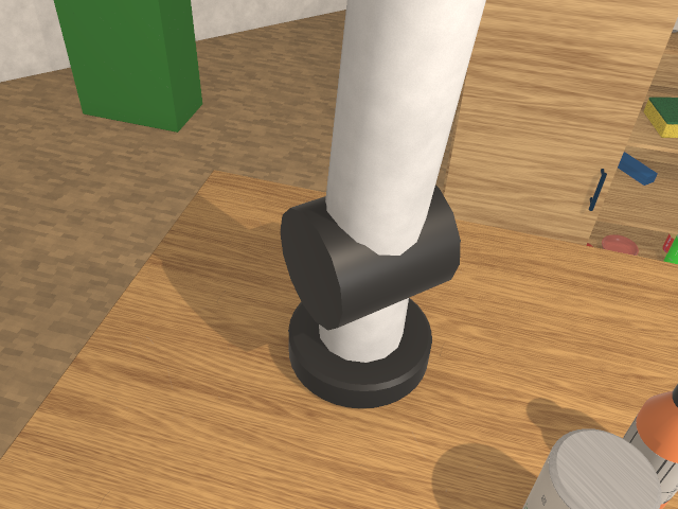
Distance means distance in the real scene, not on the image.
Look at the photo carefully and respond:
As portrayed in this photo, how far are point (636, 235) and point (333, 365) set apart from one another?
1.555 meters

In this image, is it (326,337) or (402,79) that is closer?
(402,79)

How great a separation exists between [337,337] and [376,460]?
111 millimetres

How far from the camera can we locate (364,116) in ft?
1.345

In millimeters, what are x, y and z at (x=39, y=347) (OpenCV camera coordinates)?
(-819, 254, 1773)

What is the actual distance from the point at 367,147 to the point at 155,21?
2108 millimetres

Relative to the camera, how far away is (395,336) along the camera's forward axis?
0.588m

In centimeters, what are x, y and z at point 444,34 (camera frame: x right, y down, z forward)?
(5.9, -12.3, 36.2)

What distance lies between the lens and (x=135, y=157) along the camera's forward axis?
2447 mm

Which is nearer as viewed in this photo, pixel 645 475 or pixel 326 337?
pixel 645 475

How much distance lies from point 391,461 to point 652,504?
209mm

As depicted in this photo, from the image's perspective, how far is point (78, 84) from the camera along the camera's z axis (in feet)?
8.388

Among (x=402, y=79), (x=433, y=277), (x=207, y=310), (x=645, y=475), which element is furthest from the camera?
(x=207, y=310)

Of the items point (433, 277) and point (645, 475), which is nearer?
point (645, 475)

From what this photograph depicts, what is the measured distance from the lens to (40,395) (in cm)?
166.1

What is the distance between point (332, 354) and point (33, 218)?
1880 mm

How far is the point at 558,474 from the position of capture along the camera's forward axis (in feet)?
1.424

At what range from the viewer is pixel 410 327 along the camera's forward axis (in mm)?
624

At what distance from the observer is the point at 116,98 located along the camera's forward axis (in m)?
2.551

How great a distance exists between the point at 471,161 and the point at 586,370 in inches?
37.91

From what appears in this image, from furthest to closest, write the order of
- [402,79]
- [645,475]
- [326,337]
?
1. [326,337]
2. [645,475]
3. [402,79]

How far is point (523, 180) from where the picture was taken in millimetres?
1539

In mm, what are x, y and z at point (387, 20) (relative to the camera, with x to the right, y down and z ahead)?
(27, -130, 359)
